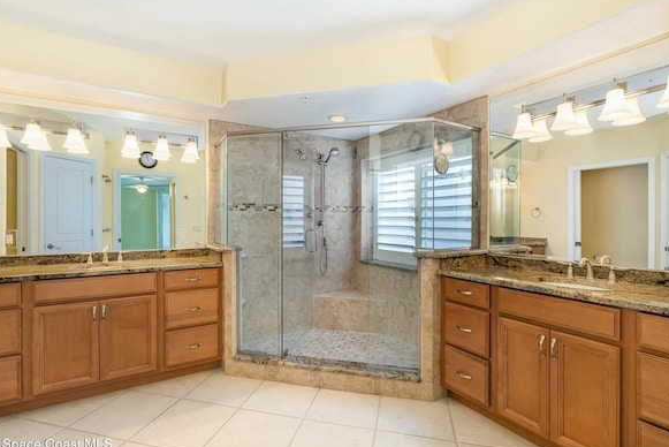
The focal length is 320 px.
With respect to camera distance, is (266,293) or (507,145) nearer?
(507,145)

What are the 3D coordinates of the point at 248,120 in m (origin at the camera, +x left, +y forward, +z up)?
(0.86, 3.10, 1.02)

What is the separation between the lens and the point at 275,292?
9.72 feet

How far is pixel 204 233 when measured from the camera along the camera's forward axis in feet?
9.86

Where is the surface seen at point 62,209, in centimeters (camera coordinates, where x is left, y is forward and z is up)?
(218, 247, 12)

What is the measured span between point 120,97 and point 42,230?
3.97ft

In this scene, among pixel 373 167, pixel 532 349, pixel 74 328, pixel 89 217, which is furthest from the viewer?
pixel 373 167

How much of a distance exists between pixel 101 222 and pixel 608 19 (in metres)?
3.61

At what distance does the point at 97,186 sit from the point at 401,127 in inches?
103

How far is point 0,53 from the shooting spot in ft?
6.44

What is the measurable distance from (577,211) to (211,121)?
305 centimetres

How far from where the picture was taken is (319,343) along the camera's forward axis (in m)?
3.00

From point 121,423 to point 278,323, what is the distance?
51.6 inches

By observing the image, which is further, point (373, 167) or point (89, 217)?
point (373, 167)

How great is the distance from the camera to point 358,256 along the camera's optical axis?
12.6 feet

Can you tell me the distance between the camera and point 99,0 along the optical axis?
183cm

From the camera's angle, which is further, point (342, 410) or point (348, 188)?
point (348, 188)

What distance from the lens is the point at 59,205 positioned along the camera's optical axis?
2449mm

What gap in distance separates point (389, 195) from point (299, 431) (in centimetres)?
207

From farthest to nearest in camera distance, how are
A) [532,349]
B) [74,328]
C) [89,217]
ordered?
[89,217], [74,328], [532,349]

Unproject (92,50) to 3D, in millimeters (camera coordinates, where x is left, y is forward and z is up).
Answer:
(1749, 2220, 1253)

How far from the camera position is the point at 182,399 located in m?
2.22

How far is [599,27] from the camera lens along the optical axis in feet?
5.49
